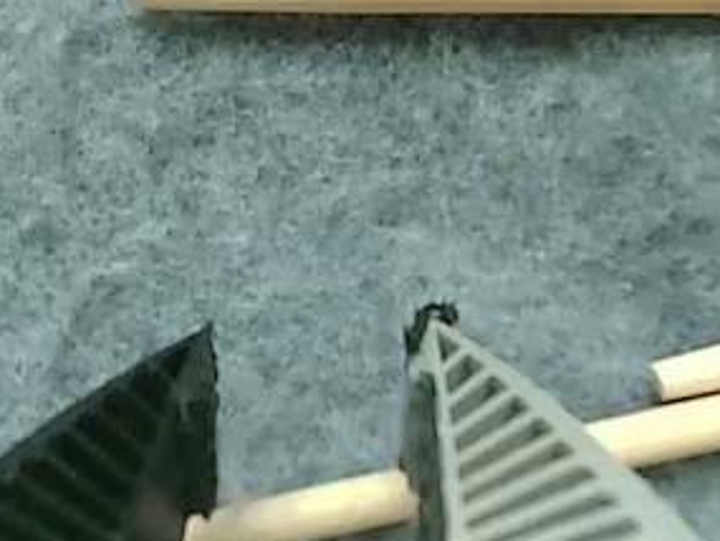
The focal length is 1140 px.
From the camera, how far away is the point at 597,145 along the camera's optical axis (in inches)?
5.34

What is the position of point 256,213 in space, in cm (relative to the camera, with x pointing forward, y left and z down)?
(13.5, 1.2, -0.7)

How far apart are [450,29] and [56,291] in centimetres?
5.7

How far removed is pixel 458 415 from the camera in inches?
4.54

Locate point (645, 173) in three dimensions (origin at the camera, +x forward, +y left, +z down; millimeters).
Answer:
(136, -33, -11)

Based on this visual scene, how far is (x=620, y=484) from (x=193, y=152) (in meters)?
0.062

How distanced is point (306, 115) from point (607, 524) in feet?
0.196

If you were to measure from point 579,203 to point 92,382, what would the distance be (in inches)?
2.40

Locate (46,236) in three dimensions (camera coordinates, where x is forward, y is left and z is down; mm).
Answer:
(134, 38, -4)

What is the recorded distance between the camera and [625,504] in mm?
101

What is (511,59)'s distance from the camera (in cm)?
13.6

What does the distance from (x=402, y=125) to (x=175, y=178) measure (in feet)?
0.091

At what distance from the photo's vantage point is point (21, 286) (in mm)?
134

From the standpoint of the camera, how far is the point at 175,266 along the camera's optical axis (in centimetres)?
13.4

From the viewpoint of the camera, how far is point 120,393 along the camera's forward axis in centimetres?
11.2

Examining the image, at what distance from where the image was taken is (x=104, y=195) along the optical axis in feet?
0.441

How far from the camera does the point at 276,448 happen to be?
134 mm
